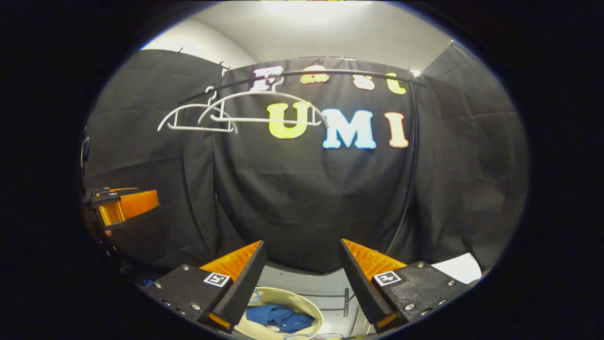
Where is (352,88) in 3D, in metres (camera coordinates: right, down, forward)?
(0.361, -0.706, 0.898)

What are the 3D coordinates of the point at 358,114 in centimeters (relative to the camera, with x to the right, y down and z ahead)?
(36.4, -43.8, 88.5)

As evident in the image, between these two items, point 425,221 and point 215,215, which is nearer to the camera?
point 425,221

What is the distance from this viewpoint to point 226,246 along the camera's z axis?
88.5cm

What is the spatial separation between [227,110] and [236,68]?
1.817ft

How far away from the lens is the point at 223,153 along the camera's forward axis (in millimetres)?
968

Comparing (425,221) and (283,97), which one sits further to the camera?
(283,97)

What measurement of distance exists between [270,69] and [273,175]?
998 mm

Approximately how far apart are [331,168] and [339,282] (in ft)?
3.274

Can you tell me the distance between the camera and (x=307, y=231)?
88.6 cm

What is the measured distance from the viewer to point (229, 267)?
90 millimetres

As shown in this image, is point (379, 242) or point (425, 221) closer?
point (425, 221)

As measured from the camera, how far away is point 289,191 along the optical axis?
0.898m

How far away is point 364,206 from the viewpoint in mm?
886

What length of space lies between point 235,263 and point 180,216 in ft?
3.407

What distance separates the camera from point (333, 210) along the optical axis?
0.881 meters

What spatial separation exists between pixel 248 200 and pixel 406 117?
4.234 feet

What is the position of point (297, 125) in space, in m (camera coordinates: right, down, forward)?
(-0.038, -0.344, 0.919)

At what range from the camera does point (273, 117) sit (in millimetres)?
957

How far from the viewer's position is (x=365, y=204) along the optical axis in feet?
2.906

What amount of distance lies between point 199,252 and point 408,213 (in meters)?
1.578
